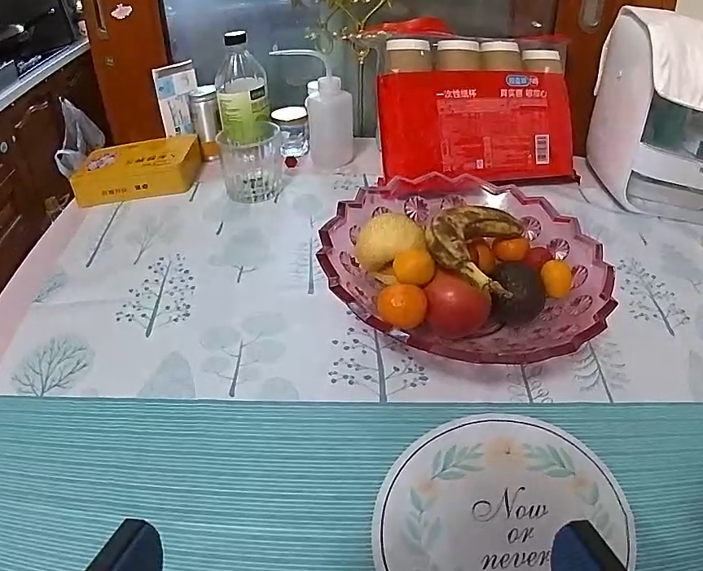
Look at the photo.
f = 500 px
I want to know how far the spot at pixel (585, 554) is from the spot at pixel (356, 9).
Options: 776 millimetres | 437 millimetres | 138 millimetres | 246 millimetres

776 millimetres

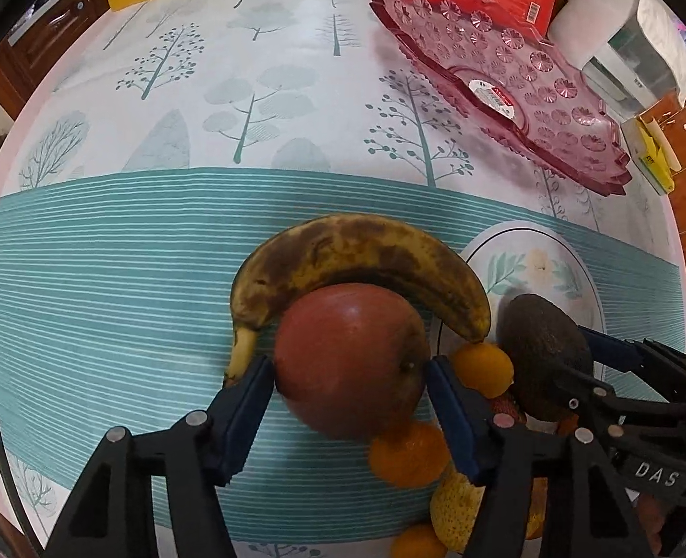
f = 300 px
I want to know how far the spot at pixel (373, 464) is from the spot at pixel (118, 322).
Options: 160 millimetres | 320 millimetres

160 millimetres

